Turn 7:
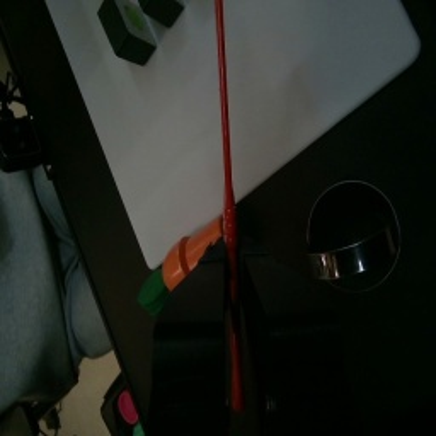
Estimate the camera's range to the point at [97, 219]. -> about 32.4 cm
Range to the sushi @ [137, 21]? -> about 23.8 cm
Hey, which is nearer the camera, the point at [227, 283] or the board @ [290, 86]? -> the point at [227, 283]
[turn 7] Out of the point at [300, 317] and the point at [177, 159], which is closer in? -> the point at [300, 317]
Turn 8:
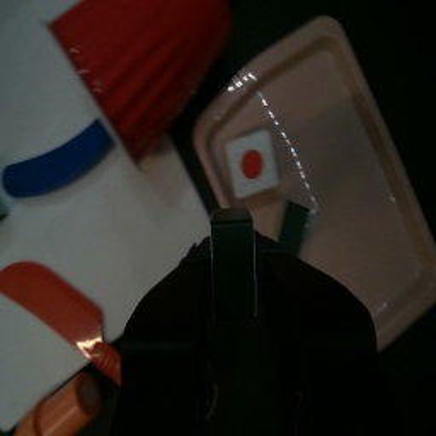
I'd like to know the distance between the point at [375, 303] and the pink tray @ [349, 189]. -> about 8.4 cm
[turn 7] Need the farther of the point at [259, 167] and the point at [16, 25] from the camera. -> the point at [16, 25]
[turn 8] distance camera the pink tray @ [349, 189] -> about 24.1 cm
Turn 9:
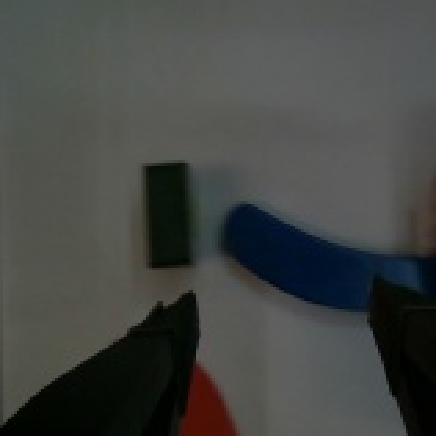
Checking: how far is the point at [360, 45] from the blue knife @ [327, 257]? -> about 9.0 cm
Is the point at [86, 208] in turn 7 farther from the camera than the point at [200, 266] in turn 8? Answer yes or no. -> yes
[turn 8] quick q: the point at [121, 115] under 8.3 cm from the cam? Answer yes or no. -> no
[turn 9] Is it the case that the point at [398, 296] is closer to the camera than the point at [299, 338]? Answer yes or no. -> yes
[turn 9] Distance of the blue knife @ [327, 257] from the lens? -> about 22.3 cm
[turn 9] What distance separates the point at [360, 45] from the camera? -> about 23.5 cm
